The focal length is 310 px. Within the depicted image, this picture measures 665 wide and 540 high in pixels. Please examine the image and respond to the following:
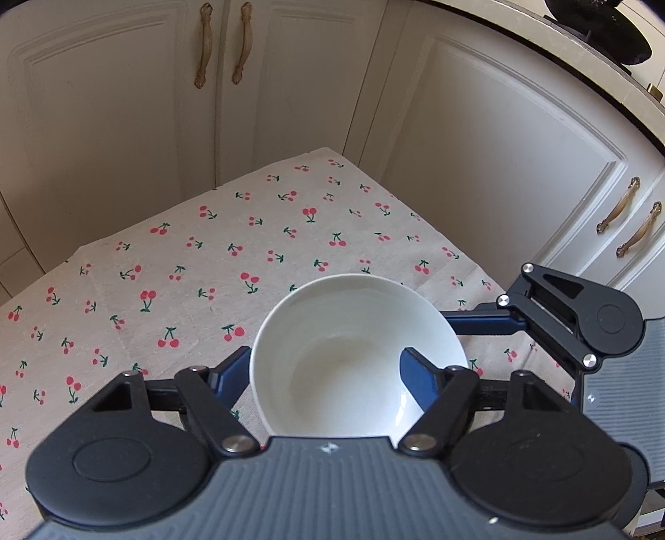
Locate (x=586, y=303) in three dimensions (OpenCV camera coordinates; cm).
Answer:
(13.5, 1.3, 12.1)

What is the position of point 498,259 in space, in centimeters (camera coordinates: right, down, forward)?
(38.0, -4.4, 62.6)

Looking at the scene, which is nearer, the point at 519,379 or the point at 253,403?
the point at 519,379

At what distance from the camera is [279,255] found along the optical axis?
232mm

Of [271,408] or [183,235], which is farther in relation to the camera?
[183,235]

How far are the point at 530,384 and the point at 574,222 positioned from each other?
56.7cm

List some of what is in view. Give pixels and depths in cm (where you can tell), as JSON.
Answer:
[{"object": "dark wok", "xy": [599, 29]}, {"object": "white bowl", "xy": [353, 357], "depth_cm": 17.0}, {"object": "cherry-print tablecloth", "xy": [187, 258], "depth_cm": 21.2}]

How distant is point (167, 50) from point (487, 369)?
52.3 centimetres

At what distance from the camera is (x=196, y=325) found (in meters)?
0.184

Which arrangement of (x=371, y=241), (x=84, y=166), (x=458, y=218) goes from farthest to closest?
(x=458, y=218) → (x=84, y=166) → (x=371, y=241)

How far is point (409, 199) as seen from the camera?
0.728 meters

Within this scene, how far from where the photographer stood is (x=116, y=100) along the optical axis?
296mm

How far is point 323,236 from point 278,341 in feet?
0.423

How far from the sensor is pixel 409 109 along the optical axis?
595 millimetres

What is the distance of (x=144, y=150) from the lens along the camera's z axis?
0.392 meters

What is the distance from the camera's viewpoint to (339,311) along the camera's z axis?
16.6 cm

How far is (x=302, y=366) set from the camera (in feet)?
0.503

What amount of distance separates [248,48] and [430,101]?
1.263 feet
